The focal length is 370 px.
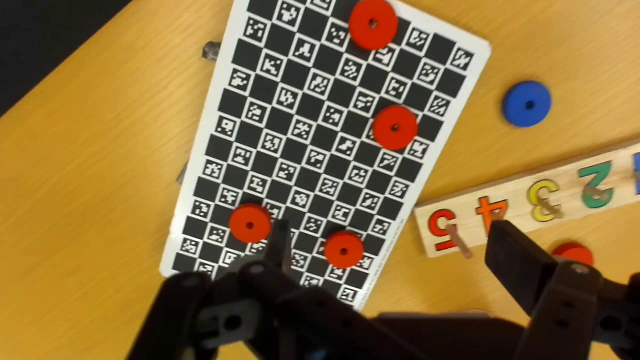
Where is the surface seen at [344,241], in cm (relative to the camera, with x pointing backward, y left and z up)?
(-33.4, -2.1, -5.4)

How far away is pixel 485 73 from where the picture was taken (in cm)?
30.4

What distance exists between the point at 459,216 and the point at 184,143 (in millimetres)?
257

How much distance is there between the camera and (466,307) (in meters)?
0.38

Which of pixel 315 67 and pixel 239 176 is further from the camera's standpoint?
pixel 239 176

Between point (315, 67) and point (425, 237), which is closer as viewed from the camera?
point (315, 67)

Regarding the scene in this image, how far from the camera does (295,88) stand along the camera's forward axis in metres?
0.30

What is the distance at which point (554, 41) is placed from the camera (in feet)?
0.97

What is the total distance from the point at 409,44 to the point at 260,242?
21.4 cm

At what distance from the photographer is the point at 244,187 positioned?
324mm

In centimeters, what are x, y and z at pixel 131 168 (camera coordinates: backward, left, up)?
(-33.9, 17.6, 1.3)

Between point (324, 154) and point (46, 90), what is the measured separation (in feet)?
0.81

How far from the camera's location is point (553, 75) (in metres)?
0.30

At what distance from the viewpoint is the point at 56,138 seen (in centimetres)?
33.2

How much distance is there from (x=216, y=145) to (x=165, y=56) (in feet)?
0.28

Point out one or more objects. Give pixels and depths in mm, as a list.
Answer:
- board [295, 117]: 304 mm

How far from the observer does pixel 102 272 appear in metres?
0.38

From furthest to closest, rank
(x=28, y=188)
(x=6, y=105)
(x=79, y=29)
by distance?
(x=28, y=188), (x=6, y=105), (x=79, y=29)
